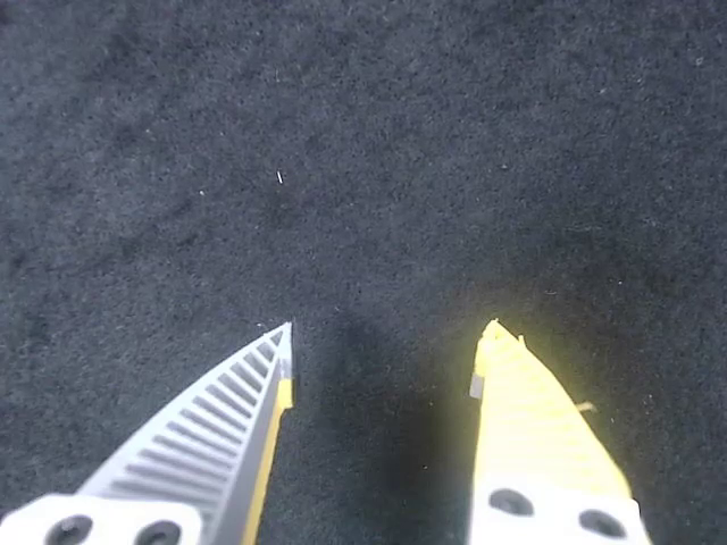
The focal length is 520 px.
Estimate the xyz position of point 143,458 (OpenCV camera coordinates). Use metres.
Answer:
(-0.033, 0.031, 0.083)

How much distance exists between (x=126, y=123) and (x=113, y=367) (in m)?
0.067

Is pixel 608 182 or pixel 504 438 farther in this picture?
pixel 608 182

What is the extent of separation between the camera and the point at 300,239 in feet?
0.478

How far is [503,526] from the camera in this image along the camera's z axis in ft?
0.231

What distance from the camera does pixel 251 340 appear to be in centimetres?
14.6

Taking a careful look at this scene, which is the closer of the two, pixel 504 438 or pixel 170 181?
pixel 504 438

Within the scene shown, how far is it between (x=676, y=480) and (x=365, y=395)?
10.4 cm

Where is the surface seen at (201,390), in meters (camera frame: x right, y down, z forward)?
(-0.029, 0.024, 0.100)

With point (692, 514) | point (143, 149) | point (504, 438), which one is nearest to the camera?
point (504, 438)

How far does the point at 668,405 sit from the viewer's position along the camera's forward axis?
0.530 ft

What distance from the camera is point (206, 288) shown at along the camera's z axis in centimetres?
14.4

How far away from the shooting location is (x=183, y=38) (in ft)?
0.454

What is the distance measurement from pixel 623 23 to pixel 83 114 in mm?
154

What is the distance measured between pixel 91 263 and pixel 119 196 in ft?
0.065

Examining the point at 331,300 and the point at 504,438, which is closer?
the point at 504,438

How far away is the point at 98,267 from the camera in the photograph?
0.463 feet

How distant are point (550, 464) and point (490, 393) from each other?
2.0 centimetres

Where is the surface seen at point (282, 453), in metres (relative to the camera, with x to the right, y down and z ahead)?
(-0.020, 0.054, 0.150)

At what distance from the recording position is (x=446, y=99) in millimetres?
147

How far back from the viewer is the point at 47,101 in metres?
0.137

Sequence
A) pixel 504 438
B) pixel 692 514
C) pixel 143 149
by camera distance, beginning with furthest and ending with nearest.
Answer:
pixel 692 514 > pixel 143 149 > pixel 504 438

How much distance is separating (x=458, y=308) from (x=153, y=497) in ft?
0.325
